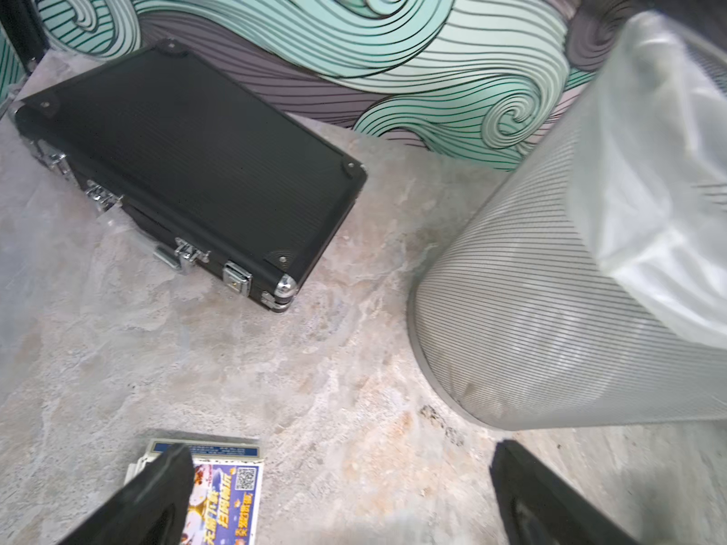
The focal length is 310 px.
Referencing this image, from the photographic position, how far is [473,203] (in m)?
0.546

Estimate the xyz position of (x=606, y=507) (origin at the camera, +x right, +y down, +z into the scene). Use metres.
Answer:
(0.286, 0.260, 0.375)

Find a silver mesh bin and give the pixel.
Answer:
[526, 307]

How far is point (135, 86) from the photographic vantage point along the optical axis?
31.0 centimetres

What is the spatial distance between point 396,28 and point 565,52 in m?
0.263

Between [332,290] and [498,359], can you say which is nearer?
[498,359]

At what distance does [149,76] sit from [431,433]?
1.564ft

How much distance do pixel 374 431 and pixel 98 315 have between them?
0.282 meters

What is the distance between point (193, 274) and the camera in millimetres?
309

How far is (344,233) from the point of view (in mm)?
408

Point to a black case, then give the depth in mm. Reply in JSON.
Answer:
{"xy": [195, 156], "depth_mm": 299}

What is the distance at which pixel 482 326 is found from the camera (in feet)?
0.890

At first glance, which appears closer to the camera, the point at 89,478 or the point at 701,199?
the point at 701,199

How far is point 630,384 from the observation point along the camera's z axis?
0.706ft

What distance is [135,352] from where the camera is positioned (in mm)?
262

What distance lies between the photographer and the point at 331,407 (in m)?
0.303

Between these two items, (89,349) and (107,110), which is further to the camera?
(107,110)

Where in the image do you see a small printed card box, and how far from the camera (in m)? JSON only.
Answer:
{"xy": [223, 491], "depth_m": 0.228}

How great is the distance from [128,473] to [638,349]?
0.365m

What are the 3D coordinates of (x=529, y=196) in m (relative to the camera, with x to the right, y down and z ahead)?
(0.120, -0.052, 0.233)
